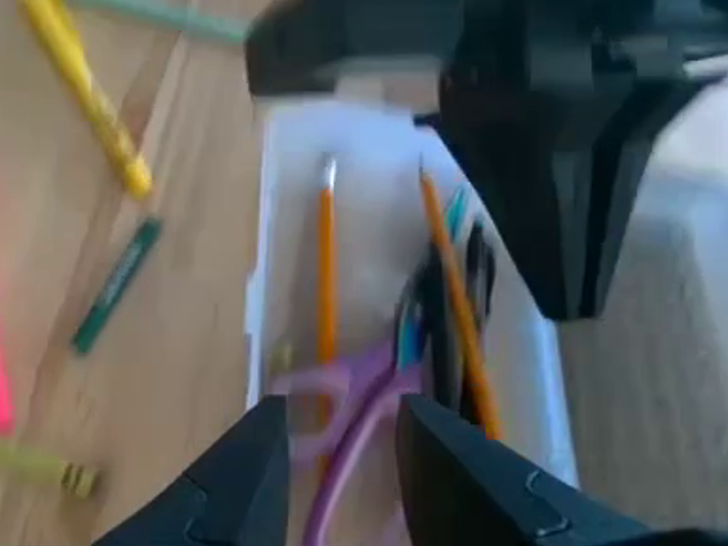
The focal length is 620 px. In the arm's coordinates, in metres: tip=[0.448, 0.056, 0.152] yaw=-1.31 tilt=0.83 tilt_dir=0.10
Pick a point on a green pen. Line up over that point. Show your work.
Green pen: at (141, 245)
Going straight down, the gripper lands at: (244, 526)
Error right in the picture ~ -0.052 m
Error up in the picture ~ 0.119 m
Picture right, in the arm's axes = (cos(yaw), sin(yaw)) = (cos(-1.31), sin(-1.31)) = (0.258, -0.966)
Picture up, in the arm's axes = (-sin(yaw), cos(yaw)) = (0.966, 0.258)
Move = error right * picture right + error up * picture up = -0.052 * (0.258, -0.966) + 0.119 * (0.966, 0.258) = (0.102, 0.081) m
Goal = tip + move = (0.448, 0.056) + (0.102, 0.081) = (0.550, 0.137) m
Length of the move = sqrt(0.102**2 + 0.081**2) = 0.130 m
Lined up already (within 0.02 m)? 0.130 >= 0.02, so no
